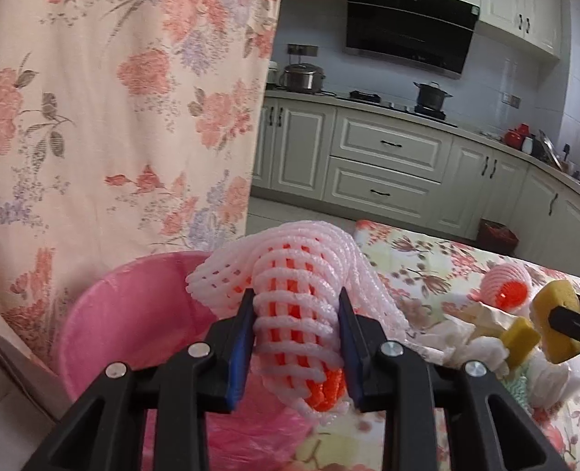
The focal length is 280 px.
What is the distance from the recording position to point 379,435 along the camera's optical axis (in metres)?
0.216

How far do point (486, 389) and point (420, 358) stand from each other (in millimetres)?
23

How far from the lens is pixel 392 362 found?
70 mm

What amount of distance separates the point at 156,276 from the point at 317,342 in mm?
265

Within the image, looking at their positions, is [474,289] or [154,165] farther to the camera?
[474,289]

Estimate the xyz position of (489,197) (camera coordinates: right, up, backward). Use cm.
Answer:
(129.5, 23.8, -149.6)

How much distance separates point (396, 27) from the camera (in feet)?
4.798

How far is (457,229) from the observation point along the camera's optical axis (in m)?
1.671

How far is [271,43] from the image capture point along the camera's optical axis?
55.1 centimetres

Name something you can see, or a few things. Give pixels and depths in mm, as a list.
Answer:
- pink lined bin [123, 320]: 281 mm

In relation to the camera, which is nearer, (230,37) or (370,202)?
(230,37)

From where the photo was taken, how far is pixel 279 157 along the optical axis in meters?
1.867

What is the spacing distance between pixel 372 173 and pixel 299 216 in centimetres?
56.4

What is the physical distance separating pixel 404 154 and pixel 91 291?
5.639ft

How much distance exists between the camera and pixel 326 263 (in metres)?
0.120

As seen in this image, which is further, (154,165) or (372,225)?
(372,225)

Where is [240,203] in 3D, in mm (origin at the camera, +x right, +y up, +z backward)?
(-124, 81, -702)

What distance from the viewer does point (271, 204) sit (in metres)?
2.017
